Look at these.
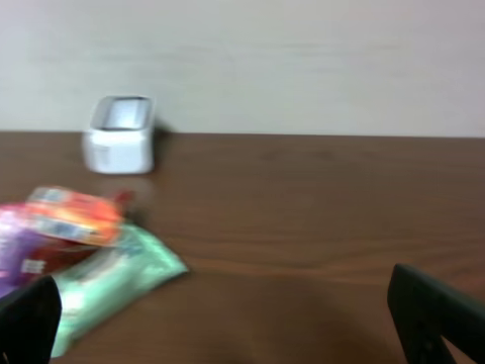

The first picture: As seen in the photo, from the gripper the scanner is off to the left.
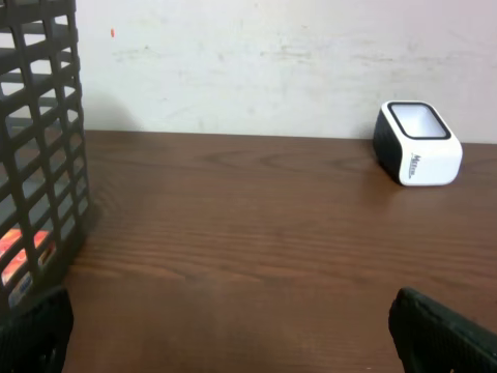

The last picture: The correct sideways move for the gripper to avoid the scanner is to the left.
